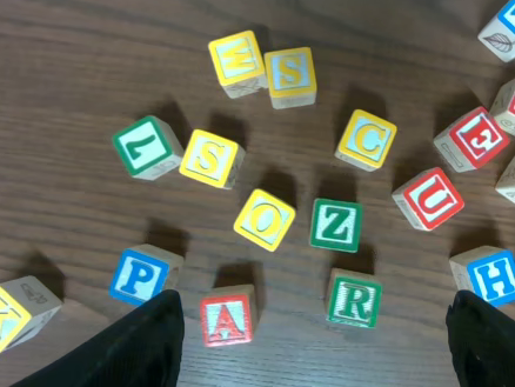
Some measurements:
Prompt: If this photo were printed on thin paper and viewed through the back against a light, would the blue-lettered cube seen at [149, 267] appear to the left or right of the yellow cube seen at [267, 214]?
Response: right

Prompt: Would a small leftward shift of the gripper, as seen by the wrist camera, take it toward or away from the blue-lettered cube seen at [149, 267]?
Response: toward

